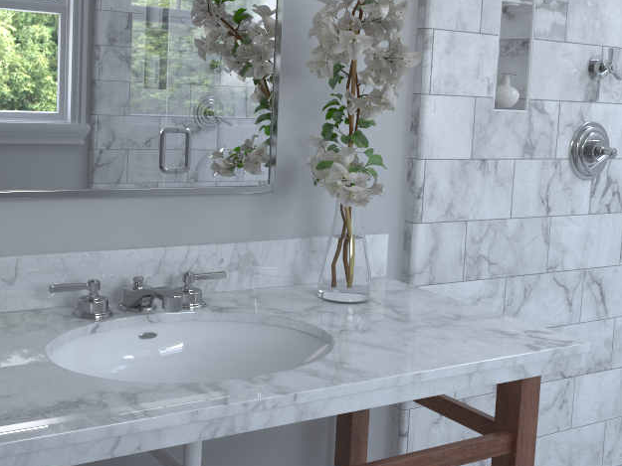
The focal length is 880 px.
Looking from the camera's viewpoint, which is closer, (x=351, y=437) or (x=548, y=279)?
(x=351, y=437)

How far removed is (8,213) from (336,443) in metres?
0.99

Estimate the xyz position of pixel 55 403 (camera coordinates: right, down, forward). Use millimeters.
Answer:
(-359, 240, 1243)

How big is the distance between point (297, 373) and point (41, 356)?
0.42 meters

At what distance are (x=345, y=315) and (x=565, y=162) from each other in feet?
10.7

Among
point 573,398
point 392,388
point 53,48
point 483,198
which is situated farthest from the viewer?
point 483,198

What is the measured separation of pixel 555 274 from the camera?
457 cm

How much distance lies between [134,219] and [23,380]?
0.57 meters

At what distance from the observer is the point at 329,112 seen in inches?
75.1

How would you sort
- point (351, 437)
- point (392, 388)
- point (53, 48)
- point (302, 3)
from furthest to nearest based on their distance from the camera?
1. point (351, 437)
2. point (302, 3)
3. point (53, 48)
4. point (392, 388)

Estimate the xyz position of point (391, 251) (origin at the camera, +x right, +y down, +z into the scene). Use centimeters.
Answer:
(20, 5, 225)

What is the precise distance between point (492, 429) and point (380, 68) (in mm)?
750

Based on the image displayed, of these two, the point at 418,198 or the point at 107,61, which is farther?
the point at 418,198

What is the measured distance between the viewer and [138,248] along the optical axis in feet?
6.03

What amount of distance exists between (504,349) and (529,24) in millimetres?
3840

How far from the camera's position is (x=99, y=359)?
1670 mm

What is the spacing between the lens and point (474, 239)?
4.78m

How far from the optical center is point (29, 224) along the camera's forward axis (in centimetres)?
172

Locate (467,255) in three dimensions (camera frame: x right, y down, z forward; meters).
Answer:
(0.83, 0.12, 4.77)

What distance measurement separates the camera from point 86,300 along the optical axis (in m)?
1.70

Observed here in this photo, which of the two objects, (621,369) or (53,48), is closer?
(53,48)

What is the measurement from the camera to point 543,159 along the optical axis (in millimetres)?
4792

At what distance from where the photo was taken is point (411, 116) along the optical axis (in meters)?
2.22
